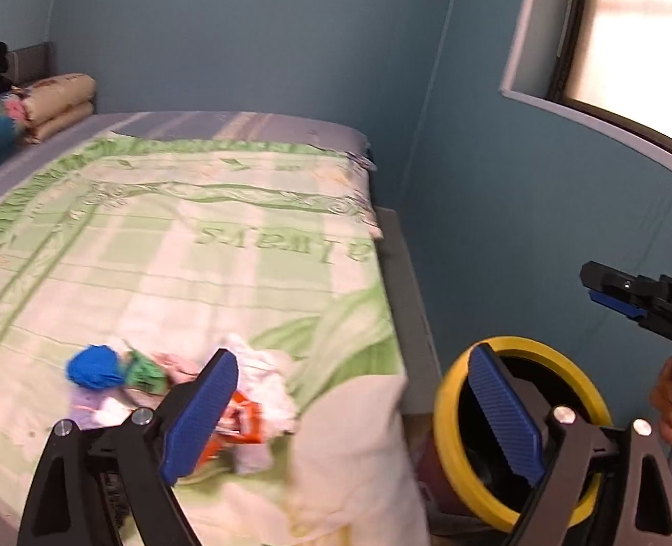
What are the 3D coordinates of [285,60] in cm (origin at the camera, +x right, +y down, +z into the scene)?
(-28.1, -111.4, 137.5)

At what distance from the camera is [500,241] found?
29.53 inches

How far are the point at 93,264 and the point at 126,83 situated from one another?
1.708 metres

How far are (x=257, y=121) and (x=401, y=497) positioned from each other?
1.531 metres

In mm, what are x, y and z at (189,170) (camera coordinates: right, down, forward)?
(-412, -283, 781)

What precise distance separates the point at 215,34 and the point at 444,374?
1.943 m

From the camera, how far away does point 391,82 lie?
1432 millimetres

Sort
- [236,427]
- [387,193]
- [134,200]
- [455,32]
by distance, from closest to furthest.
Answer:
[236,427] → [134,200] → [455,32] → [387,193]

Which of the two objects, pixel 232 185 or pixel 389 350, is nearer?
pixel 389 350

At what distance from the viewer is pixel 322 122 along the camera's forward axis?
59.60 inches

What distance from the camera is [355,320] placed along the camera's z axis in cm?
46.3

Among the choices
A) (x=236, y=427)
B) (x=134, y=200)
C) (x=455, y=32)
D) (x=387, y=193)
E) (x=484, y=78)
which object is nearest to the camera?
(x=236, y=427)

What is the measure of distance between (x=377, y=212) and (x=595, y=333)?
1532 millimetres

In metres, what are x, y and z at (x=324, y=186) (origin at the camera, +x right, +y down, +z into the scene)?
(-0.030, -0.224, 0.796)

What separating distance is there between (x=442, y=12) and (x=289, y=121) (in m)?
1.028

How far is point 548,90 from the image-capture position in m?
0.705

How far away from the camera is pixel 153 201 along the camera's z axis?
0.624m

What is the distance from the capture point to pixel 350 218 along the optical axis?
683 millimetres

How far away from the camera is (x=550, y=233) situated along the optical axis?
549 millimetres

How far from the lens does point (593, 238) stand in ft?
1.384

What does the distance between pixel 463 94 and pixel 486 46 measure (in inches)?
9.35

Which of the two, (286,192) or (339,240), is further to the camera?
(286,192)

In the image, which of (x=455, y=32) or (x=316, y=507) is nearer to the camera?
(x=316, y=507)
